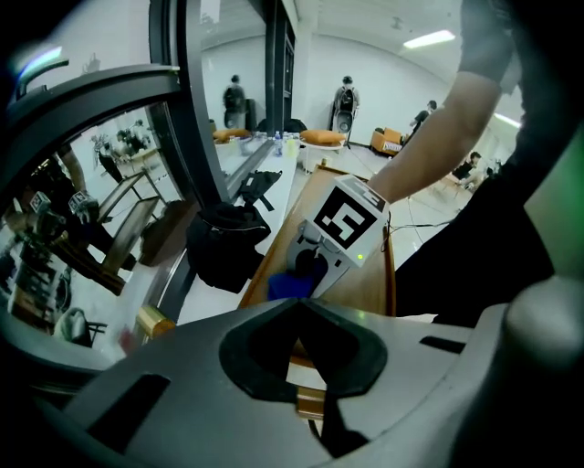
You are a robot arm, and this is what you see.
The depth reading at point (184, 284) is 44.9 cm.
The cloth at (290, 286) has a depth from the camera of 20.0 cm.
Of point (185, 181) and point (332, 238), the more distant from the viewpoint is point (185, 181).
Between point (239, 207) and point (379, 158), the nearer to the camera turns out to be point (239, 207).
